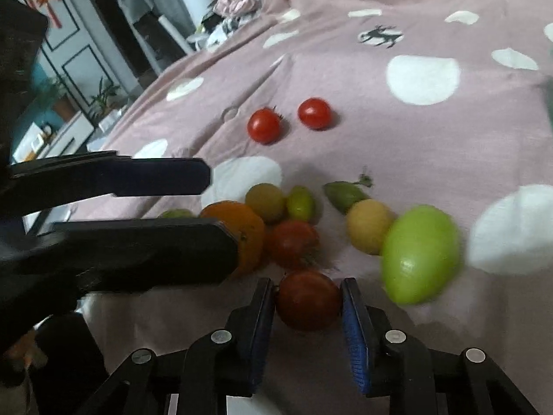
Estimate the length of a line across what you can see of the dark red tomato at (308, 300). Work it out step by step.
Real size ≈ 2.7 cm
Endpoints: (308, 268), (308, 331)
Apparent size = 331 − 268 = 63 px
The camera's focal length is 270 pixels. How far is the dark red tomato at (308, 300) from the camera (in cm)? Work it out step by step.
Distance from the camera = focal length × real size / apparent size = 270 × 2.7 / 63 = 11.6 cm
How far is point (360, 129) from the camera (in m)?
0.209
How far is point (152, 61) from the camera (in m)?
1.177
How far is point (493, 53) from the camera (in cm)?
24.4
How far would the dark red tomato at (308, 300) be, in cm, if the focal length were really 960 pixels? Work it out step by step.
Distance from the camera = focal length × real size / apparent size = 960 × 2.7 / 63 = 41.1 cm
